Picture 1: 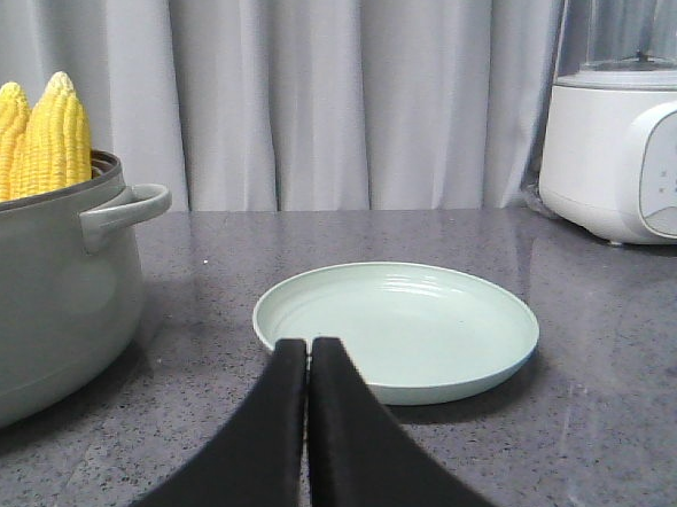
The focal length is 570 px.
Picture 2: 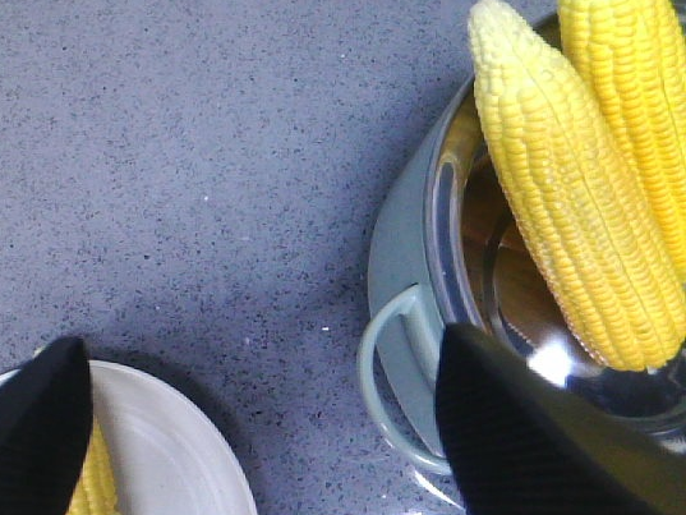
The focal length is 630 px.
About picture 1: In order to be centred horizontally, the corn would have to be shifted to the right.
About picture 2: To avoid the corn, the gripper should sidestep left.
